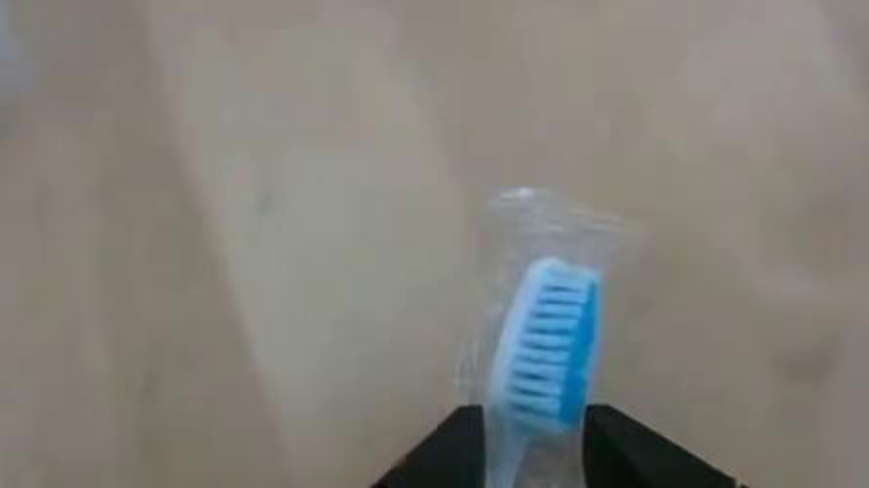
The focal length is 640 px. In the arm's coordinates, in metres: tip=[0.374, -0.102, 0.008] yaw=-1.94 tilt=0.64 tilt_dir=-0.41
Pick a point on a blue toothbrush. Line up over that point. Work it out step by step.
Blue toothbrush: at (543, 348)
Going straight down, the gripper lands at: (532, 428)
Offset right in the image ≈ 0.002 m
Offset up in the image ≈ 0.012 m
Image right, in the arm's axes = (cos(yaw), sin(yaw)) = (cos(-1.94), sin(-1.94)) = (-0.361, -0.933)
Image up, in the arm's axes = (-sin(yaw), cos(yaw)) = (0.933, -0.361)
Move = offset right × image right + offset up × image up = 0.002 × (-0.361, -0.933) + 0.012 × (0.933, -0.361) = (0.010, -0.006) m
Target = tip + move = (0.374, -0.102) + (0.010, -0.006) = (0.384, -0.108) m
Distance to move = √(0.010² + (-0.006)²) = 0.012 m
Lined up already (within 0.02 m)? 0.012 < 0.02, so yes
